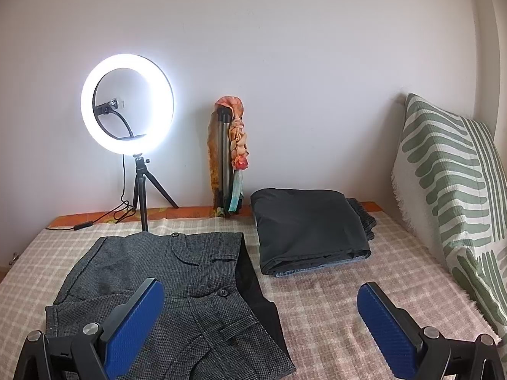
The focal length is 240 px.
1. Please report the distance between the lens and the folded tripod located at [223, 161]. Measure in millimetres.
about 578 mm
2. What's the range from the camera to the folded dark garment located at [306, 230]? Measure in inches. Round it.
about 20 in
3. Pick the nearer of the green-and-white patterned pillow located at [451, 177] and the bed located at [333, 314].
the bed
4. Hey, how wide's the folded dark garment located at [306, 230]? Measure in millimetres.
about 229 mm
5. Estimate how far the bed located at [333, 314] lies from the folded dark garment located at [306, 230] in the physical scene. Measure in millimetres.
about 190 mm
